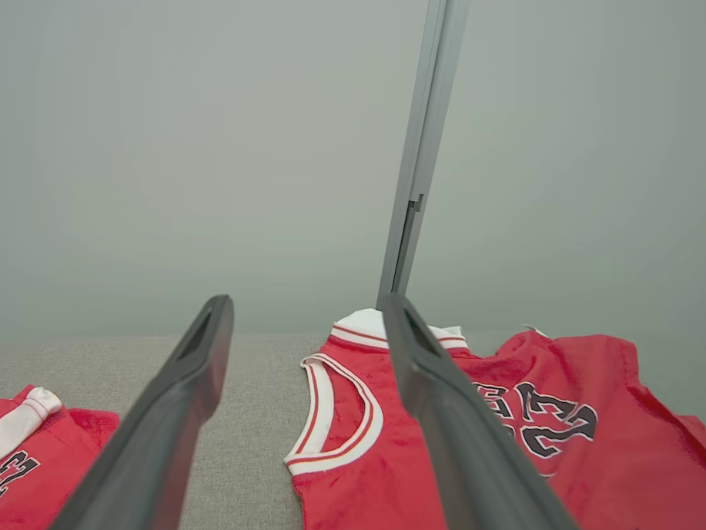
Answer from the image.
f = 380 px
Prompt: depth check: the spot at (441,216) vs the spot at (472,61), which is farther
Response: spot at (441,216)

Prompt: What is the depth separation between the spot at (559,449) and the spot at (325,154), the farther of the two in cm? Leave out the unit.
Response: 32

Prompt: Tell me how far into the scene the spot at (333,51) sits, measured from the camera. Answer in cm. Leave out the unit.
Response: 60

